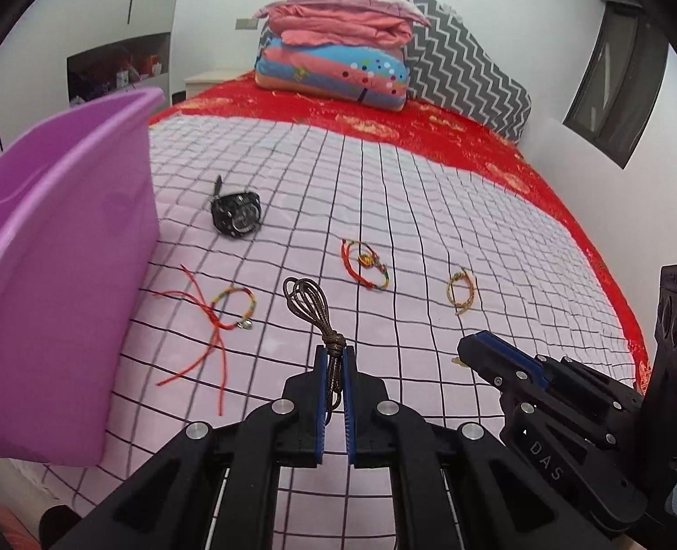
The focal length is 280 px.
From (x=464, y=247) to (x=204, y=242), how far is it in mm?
402

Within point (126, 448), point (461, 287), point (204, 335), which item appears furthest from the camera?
point (461, 287)

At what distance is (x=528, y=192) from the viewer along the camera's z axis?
83.3 cm

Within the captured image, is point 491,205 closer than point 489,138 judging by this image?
Yes

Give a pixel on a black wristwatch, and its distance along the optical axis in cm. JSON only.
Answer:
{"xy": [237, 214], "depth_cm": 31.4}

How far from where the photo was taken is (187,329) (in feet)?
0.760

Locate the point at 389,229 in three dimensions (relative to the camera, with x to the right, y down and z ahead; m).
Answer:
(0.078, -0.070, 0.413)

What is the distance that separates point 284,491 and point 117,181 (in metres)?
0.286

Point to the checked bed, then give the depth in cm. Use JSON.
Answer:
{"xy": [424, 209], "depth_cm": 48.8}

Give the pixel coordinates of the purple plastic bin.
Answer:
(57, 254)

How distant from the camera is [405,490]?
1.82 inches

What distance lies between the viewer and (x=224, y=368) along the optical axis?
0.220 metres

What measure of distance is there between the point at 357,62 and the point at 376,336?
1.028m

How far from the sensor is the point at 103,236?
156 mm

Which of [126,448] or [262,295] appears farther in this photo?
[262,295]

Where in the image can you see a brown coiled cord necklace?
[310, 301]

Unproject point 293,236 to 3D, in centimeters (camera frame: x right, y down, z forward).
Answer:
(-5.9, -5.1, 35.6)

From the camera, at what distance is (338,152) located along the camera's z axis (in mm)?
568

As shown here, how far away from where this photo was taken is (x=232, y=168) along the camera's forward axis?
1.426 ft

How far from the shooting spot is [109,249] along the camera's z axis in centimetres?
17.0

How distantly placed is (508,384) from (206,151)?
0.586 metres
